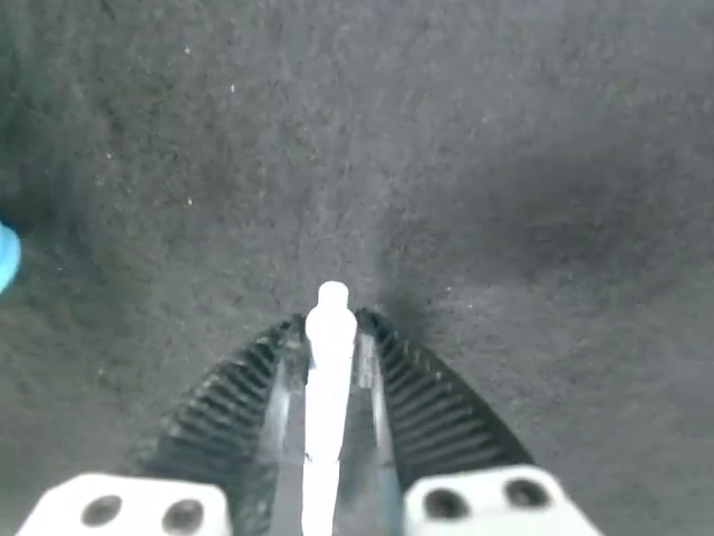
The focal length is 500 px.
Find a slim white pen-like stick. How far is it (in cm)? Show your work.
Pixel: (330, 324)
Endpoints: (306, 408), (346, 409)
Apparent span = √((346 - 306)² + (409 - 408)²) = 40 px
Actual span ≈ 1.1 cm
Distance = focal length · actual span / apparent span = 500 · 1.1 / 40 = 13.8 cm
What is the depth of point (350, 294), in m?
0.15
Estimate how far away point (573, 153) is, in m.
0.12
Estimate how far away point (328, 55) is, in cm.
11.4
